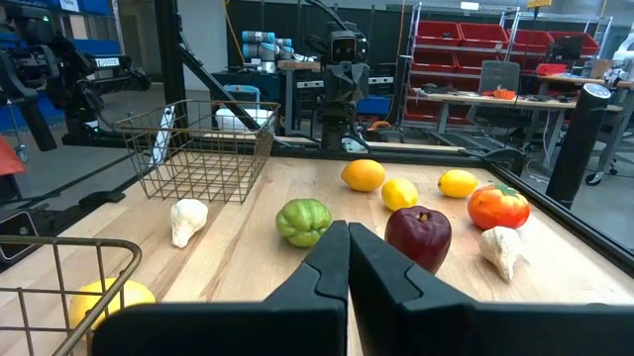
Q1. Which way does the green pepper at 304,218 slide in the picture if it's pulled toward the tomato-like orange fruit at 498,206, right or left?
A1. right

Q2. The tomato-like orange fruit at 498,206 would fall on which page of a book spread, left or right, if the image is printed mirrored?
A2. left

Q3. To touch the green pepper at 304,218 and then the dark red apple at 419,226, should the gripper travel to the left or right?
A3. right

Q4. For the dark red apple at 419,226 to be deleted by the crop, which half of the frame should be trimmed off, right or left?
A4. right

